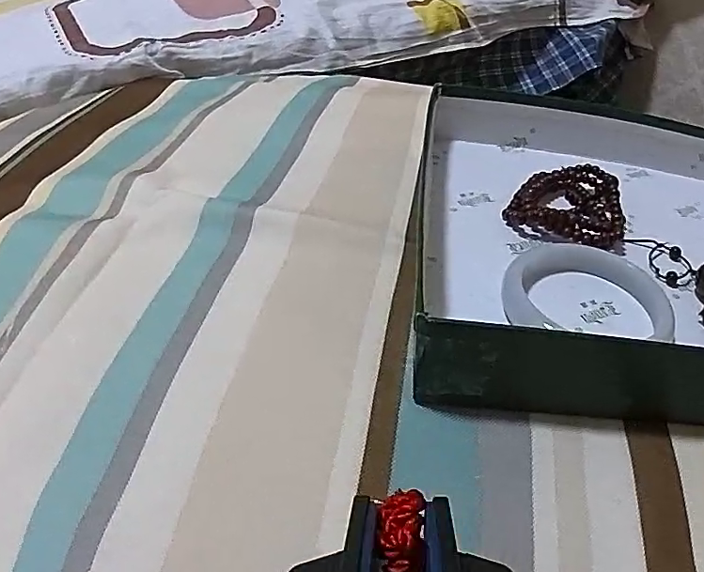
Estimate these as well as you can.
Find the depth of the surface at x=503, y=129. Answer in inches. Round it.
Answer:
about 13 in
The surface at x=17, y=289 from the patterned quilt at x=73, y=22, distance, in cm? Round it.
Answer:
about 47 cm
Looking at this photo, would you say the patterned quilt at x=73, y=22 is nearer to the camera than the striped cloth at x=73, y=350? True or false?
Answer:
false
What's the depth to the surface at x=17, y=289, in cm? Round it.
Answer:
about 23 cm
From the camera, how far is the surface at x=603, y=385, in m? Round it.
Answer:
about 0.16 m
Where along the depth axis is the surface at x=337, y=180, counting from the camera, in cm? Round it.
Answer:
about 29 cm
